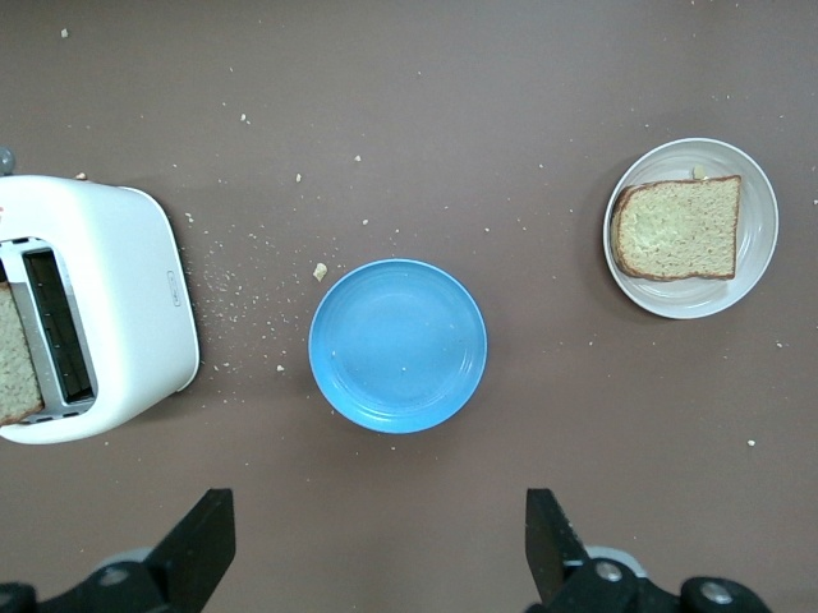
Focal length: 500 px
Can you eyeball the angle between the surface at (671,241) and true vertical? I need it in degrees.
89

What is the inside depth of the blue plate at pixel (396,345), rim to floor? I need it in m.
0.016

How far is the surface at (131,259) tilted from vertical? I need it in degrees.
0

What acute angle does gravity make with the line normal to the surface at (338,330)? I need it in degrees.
14

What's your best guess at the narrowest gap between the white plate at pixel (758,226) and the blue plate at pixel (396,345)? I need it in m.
0.154

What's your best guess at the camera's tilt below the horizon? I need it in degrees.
83

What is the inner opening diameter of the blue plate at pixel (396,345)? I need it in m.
0.185

